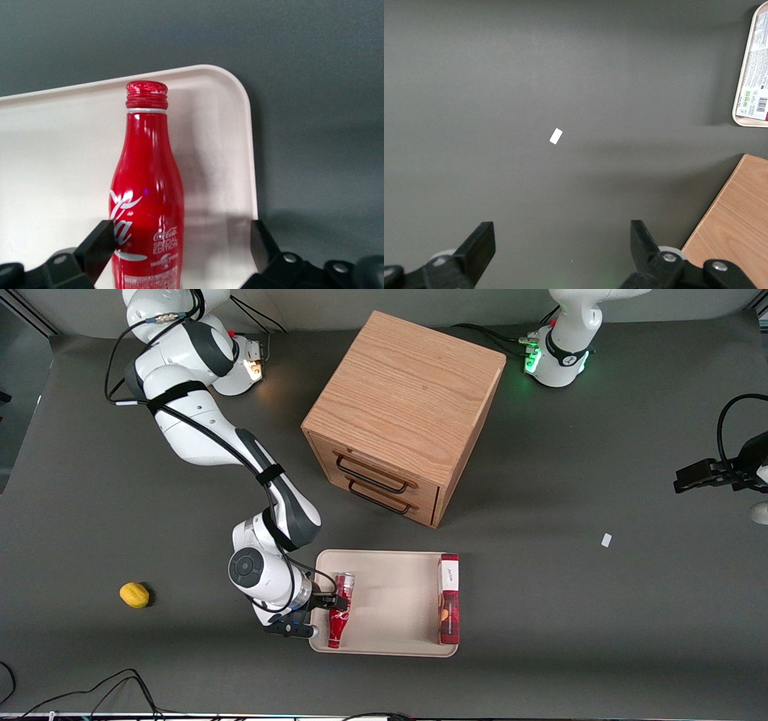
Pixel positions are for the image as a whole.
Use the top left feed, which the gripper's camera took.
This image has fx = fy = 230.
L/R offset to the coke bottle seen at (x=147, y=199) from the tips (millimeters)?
left 18

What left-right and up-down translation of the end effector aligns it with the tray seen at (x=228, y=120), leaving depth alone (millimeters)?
right 35, then up 69

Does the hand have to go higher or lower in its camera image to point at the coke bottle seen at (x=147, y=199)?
up

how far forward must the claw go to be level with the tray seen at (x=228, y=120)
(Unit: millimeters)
32

